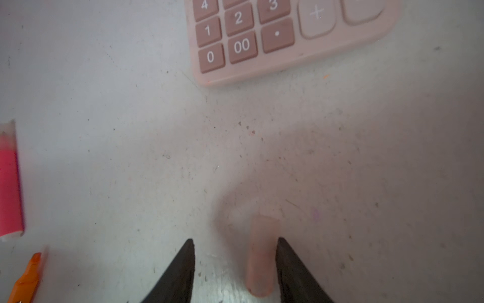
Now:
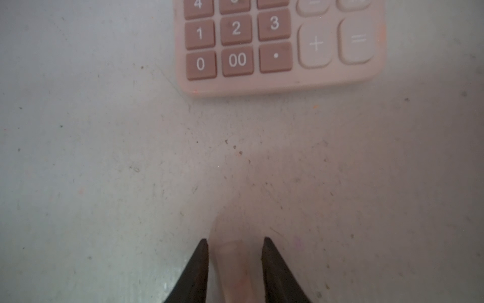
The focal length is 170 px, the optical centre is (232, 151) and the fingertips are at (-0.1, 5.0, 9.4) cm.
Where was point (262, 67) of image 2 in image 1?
[265, 48]
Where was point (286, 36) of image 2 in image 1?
[286, 13]
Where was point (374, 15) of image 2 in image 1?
out of view
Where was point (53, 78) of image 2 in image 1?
[106, 94]
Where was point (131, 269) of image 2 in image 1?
[169, 239]
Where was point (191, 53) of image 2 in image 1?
[202, 49]
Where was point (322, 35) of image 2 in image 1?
[322, 3]
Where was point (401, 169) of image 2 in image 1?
[434, 127]
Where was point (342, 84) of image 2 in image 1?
[351, 47]
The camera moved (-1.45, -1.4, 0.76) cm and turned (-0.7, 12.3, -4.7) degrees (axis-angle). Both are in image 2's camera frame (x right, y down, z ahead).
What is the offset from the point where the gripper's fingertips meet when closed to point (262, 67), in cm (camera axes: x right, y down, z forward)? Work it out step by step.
Match in image 1: (265, 48)
Lens distortion: small
Corrected for the turn = (265, 48) rotated by (0.7, -12.3, 4.7) degrees = (236, 49)
Parallax in x = 236 − 262 = -26 px
Pixels from centre = 236 − 232 = 4 px
Depth = (focal length × move right − pixels from centre × move ahead) ÷ parallax = (170 × (-1.45) − 4 × 0.76) ÷ (-26) = (-246.5 − 3.04) ÷ (-26) = -249.54 ÷ (-26) = 9.6 cm
Right of the camera ≈ 1.7 cm
Down from the camera ≈ -4.4 cm
Offset = (right, down, depth) − fingertips = (1.7, -4.4, 9.6) − (-0.1, 5.0, 9.4) = (1.8, -9.4, 0.2) cm
Between the fingers? no
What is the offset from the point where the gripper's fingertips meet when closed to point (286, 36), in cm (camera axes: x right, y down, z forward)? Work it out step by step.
Match in image 1: (286, 13)
Lens distortion: small
Corrected for the turn = (286, 13) rotated by (0.7, -12.3, 4.7) degrees = (259, 20)
Parallax in x = 259 − 286 = -27 px
Pixels from centre = 259 − 232 = 27 px
Depth = (focal length × move right − pixels from centre × move ahead) ÷ parallax = (170 × (-1.45) − 27 × 0.76) ÷ (-27) = (-246.5 − 20.52) ÷ (-27) = -267.02 ÷ (-27) = 9.9 cm
Right of the camera ≈ 3.2 cm
Down from the camera ≈ -6.2 cm
Offset = (right, down, depth) − fingertips = (3.2, -6.2, 9.9) − (-0.1, 5.0, 9.4) = (3.3, -11.2, 0.5) cm
Between the fingers? no
